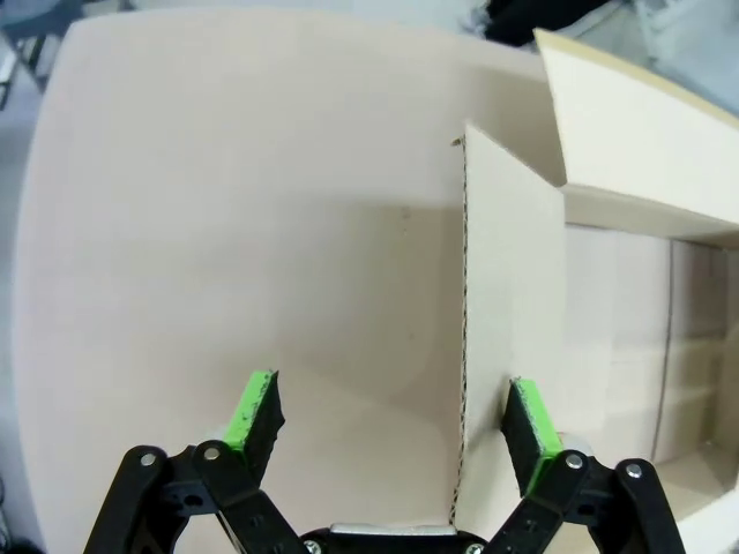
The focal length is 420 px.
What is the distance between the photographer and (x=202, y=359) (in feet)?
0.933

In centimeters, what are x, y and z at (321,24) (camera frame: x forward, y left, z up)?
(30.4, 4.0, 21.6)

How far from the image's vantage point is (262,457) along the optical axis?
11.5cm

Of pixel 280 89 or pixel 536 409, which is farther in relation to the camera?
pixel 280 89

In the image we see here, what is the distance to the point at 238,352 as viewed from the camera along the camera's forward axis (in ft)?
0.948

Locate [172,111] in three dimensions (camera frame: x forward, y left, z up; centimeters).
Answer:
(28.4, 15.4, 13.4)

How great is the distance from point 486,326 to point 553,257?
0.064 metres

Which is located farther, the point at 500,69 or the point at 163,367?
the point at 500,69

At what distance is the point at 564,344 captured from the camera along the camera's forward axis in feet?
1.076

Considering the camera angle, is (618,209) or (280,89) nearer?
(618,209)

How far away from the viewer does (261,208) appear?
294 mm

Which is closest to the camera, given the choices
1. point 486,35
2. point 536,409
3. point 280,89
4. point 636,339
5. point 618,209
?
point 536,409

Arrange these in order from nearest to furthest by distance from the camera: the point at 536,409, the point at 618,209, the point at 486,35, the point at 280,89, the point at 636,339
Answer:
the point at 536,409 → the point at 618,209 → the point at 280,89 → the point at 636,339 → the point at 486,35

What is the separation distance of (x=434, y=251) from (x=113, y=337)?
253 mm

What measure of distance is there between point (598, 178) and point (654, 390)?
267 millimetres

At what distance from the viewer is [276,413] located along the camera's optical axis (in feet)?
0.440

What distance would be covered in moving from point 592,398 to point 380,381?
0.199 meters

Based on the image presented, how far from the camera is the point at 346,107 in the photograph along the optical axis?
306 millimetres

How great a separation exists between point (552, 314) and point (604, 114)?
0.513ft

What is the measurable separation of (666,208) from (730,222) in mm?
85

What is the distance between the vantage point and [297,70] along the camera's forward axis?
0.300 metres

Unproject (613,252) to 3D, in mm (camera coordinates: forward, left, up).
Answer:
(339, -223, 28)

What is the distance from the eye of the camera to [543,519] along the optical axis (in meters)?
0.077
